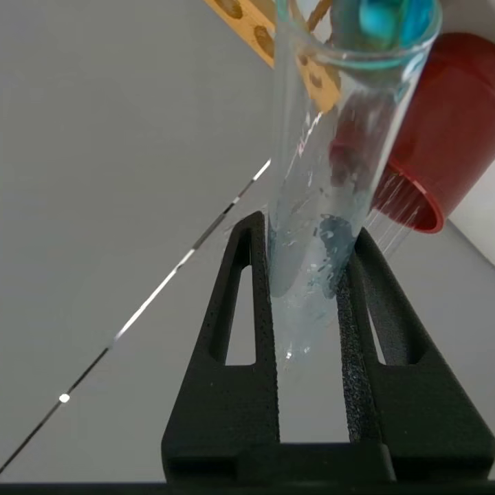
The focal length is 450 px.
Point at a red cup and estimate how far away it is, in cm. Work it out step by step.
Pixel: (469, 100)
Edge pixels: (414, 229), (493, 44)
Span in pixels = sqrt((493 - 414)^2 + (229 - 44)^2) = 201 px
True span: about 10.9 cm
Distance from the camera = focal length * true span / span in pixels = 450 * 10.9 / 201 = 24.4 cm
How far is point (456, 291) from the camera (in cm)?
48.2
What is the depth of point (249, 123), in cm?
42.8
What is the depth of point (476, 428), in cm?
6.8
